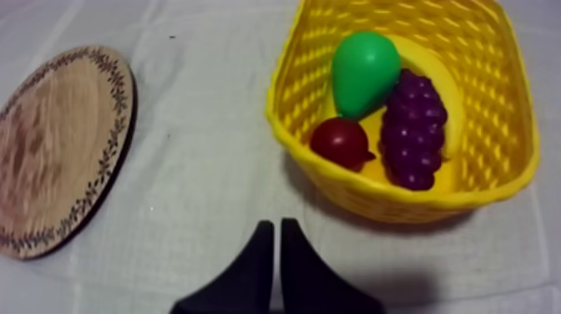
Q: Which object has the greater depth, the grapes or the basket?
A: The grapes.
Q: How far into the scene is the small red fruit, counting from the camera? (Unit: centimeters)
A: 24.6 cm.
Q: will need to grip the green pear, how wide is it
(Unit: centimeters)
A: 6.0 cm.
